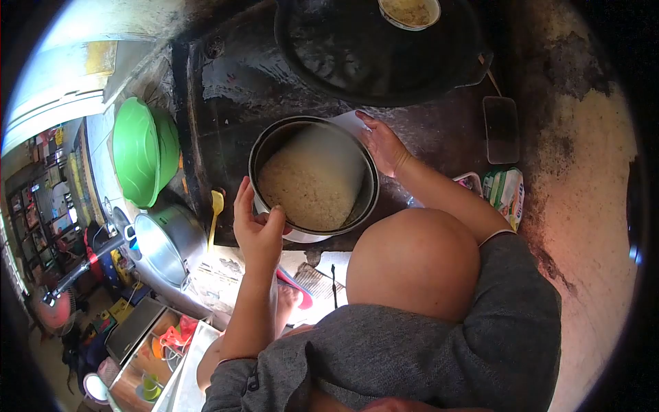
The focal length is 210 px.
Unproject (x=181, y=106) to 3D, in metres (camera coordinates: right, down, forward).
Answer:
(-0.492, -0.366, 0.555)

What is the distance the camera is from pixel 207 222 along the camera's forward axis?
709mm

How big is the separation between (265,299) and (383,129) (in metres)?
0.323

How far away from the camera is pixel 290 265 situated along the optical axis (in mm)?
647

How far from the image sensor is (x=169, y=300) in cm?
118.9

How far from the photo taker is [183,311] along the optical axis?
116.2 centimetres

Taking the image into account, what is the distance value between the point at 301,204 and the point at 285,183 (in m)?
0.055

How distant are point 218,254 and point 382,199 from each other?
0.612 m

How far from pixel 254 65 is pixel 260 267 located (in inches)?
22.83

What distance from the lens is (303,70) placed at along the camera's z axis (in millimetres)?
346

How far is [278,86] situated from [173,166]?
43.3cm

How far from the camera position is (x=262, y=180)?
43.2 centimetres

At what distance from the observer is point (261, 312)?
27.1 cm

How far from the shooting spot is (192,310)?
1.102m

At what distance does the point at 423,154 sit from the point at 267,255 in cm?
45.6

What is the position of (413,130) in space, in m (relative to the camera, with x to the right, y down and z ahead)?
(0.236, -0.203, 0.476)

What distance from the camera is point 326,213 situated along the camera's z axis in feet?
1.460

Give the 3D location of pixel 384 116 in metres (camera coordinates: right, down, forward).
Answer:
(0.160, -0.237, 0.477)
